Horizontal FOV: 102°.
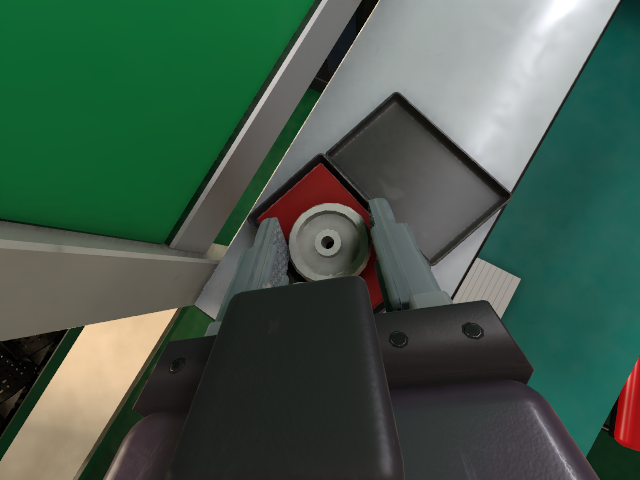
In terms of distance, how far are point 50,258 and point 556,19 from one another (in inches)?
12.95

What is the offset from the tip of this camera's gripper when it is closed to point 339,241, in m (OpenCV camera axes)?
(0.008, 0.008, -0.005)

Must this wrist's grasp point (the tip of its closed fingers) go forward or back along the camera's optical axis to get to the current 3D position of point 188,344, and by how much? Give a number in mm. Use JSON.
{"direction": "back", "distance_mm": 81}

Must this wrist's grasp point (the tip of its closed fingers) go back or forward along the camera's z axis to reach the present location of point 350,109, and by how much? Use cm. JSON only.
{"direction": "forward", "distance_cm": 4.3}

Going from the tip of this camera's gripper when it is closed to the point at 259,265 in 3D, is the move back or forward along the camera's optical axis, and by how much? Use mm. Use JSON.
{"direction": "back", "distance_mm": 40}

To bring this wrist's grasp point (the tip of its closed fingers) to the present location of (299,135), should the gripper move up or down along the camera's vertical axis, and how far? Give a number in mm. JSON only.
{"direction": "up", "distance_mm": 75}

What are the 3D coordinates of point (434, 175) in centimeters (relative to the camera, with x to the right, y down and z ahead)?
(8.1, -4.5, 18.2)

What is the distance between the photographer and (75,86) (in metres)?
0.087

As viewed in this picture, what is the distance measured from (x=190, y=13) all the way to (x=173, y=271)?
0.129 meters

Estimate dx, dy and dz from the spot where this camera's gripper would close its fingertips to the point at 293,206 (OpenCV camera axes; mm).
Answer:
(-22, -16, 24)

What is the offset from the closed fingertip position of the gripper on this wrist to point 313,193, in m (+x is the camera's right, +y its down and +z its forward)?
(-0.008, -0.025, 0.023)

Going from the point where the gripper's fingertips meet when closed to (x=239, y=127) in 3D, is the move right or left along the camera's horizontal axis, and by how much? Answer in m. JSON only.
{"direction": "left", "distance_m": 0.055}

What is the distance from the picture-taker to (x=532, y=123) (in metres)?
0.180

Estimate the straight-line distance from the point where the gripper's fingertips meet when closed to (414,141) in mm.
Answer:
96

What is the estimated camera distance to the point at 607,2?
0.601 ft

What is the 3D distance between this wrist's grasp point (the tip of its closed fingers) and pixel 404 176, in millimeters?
73

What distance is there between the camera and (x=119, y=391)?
110.6 cm

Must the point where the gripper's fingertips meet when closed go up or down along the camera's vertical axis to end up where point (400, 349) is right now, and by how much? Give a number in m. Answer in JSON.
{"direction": "down", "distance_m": 0.034}

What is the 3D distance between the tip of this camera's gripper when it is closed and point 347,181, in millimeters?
41

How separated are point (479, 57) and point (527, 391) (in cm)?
23.0
